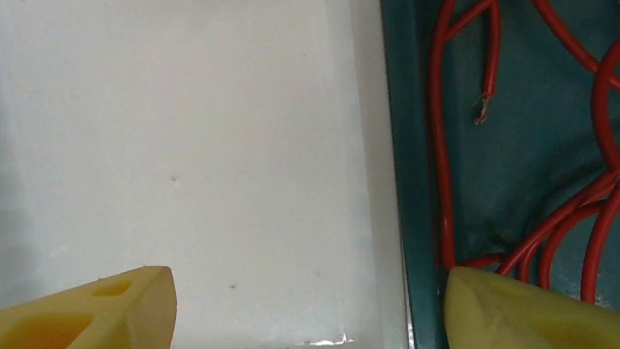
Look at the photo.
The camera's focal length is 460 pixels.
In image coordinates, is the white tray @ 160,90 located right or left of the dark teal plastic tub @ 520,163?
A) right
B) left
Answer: B
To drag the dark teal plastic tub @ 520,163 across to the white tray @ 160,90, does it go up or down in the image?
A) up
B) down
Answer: A
